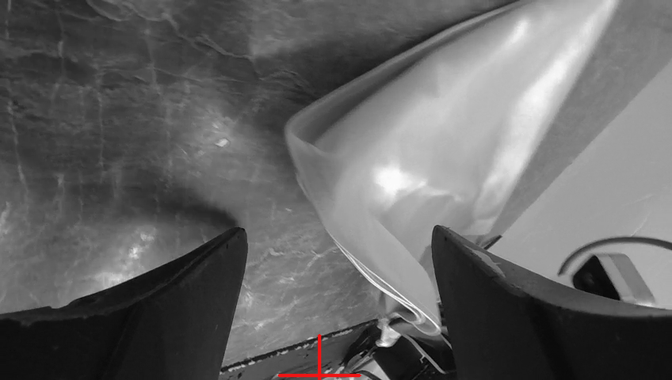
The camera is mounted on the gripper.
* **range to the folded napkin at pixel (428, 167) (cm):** 20
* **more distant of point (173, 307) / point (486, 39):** point (486, 39)
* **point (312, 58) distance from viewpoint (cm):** 12
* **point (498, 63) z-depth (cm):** 18
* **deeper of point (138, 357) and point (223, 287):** point (223, 287)
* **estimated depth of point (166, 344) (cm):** 8
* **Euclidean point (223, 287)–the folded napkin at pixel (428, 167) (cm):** 14
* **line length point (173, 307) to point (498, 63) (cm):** 19
